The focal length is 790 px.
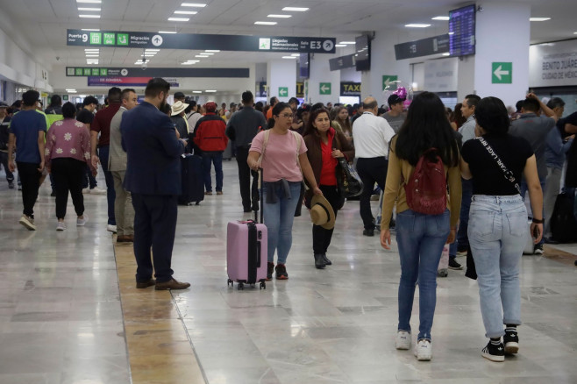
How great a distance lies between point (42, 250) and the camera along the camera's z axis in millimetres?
8539

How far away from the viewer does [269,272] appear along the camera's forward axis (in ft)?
23.1

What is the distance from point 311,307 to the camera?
6043mm

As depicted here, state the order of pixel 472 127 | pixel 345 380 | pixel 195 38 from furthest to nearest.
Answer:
pixel 195 38
pixel 472 127
pixel 345 380

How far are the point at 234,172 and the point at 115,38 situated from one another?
4.80m

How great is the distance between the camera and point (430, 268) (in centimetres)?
468

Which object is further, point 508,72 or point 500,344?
point 508,72

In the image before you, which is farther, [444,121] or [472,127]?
[472,127]

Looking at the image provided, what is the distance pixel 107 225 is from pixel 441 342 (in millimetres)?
6123

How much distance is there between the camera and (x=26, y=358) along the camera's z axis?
4668 mm

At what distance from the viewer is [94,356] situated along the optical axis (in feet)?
15.5

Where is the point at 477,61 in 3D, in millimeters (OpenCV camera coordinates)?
(3958, -2728, 16500)

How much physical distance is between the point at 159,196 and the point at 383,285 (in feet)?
6.90

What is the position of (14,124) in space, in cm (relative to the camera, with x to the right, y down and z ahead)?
(-346, -86, 995)

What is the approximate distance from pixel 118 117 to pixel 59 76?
135 feet

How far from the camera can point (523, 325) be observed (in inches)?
219

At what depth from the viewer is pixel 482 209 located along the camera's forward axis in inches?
182

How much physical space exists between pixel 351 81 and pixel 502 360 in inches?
1336

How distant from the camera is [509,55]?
54.3ft

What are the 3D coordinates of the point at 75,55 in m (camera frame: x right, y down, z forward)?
(-9.61, -6.16, 35.59)

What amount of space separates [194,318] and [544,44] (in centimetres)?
2233

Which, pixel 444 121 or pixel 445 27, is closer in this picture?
pixel 444 121

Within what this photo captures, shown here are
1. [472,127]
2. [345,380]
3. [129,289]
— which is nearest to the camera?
[345,380]
